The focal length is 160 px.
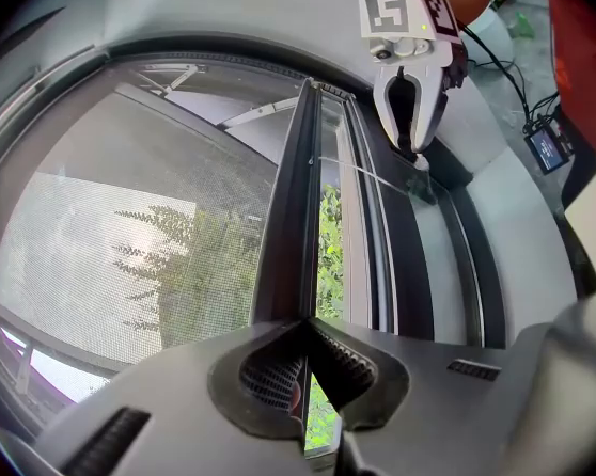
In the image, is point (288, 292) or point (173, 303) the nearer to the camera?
point (288, 292)

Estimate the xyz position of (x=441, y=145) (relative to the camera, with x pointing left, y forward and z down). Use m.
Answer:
(-0.503, 0.404, -0.330)

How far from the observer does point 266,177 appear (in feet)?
1.806

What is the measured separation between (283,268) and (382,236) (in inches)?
4.27

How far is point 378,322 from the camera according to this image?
0.438ft

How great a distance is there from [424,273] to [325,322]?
15.1 centimetres

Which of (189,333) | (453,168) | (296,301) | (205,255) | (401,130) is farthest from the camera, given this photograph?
(453,168)

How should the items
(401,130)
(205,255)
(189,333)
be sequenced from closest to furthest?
(401,130) < (189,333) < (205,255)

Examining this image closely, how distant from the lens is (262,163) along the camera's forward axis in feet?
1.790

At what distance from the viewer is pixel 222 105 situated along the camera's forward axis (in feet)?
1.256

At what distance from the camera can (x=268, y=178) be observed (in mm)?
556

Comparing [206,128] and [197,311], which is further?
[206,128]

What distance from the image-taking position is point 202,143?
0.434 metres

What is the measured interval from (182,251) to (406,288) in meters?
0.433

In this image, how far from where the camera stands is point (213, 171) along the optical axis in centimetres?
44.1

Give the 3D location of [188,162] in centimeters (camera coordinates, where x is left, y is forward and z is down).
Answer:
(31.7, 39.8, -21.5)

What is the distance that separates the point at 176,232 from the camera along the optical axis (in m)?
0.347

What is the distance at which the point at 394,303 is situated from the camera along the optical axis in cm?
12.4

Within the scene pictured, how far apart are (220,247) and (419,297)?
1.378 feet

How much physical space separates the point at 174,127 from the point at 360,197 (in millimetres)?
577

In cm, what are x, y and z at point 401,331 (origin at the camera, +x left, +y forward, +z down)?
(-9.6, 12.4, 8.9)

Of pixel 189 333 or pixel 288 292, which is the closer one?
pixel 288 292

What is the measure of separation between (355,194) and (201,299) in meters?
0.385
